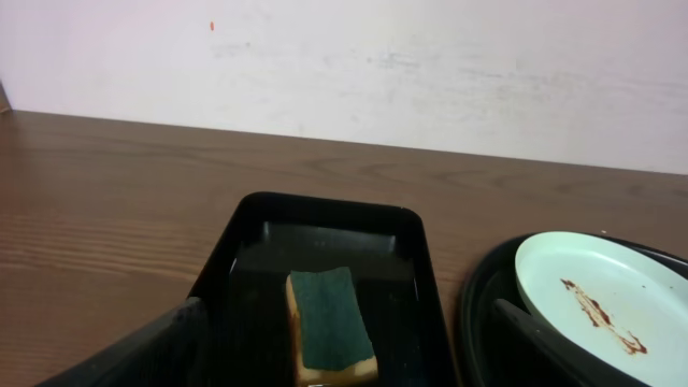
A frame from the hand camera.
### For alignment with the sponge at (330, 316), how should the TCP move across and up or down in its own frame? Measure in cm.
In the tool frame, pointing the fingers straight at the sponge at (330, 316) calls for a shift of 1.2 cm to the left and 12.1 cm down.

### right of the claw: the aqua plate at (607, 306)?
Yes

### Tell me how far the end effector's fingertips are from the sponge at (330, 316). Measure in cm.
roughly 17.1 cm

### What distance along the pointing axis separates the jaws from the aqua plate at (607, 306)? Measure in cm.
The aqua plate at (607, 306): 17.7 cm.

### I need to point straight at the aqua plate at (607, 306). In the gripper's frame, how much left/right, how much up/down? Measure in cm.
Go 24.8 cm to the right and 16.8 cm down.

